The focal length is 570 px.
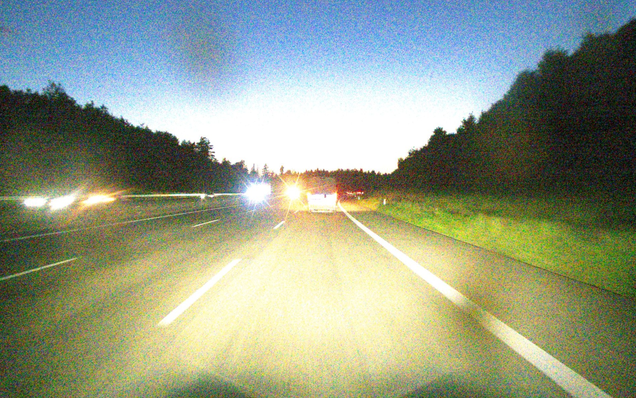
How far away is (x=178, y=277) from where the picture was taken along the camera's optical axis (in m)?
10.3

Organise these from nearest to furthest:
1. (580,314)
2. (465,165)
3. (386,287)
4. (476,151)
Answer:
(580,314) → (386,287) → (465,165) → (476,151)

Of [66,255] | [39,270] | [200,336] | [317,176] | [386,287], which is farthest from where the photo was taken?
[317,176]

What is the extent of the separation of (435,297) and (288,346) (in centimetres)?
336

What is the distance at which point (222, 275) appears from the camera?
1064cm

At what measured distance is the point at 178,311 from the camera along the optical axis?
24.6 ft

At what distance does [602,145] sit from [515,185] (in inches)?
162

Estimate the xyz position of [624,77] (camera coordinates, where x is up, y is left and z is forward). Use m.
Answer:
(7.00, -18.58, 34.46)

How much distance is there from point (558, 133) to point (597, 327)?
1136 inches

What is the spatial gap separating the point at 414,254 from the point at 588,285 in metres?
5.27

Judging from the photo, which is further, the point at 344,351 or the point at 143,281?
the point at 143,281

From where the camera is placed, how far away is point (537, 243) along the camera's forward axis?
14152 millimetres

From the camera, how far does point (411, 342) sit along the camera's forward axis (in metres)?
6.02

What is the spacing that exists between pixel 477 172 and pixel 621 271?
101ft

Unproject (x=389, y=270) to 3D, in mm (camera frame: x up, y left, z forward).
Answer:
(-1391, -1479, 11772)

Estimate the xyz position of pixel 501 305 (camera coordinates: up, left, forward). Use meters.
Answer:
(-1.43, -2.59, 8.09)

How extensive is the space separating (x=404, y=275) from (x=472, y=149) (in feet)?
152

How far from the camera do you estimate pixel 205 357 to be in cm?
544

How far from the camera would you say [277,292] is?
28.9 feet

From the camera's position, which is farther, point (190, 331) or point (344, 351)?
point (190, 331)

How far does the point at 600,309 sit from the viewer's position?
7.91m

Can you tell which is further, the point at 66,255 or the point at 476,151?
the point at 476,151

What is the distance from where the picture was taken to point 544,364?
531cm
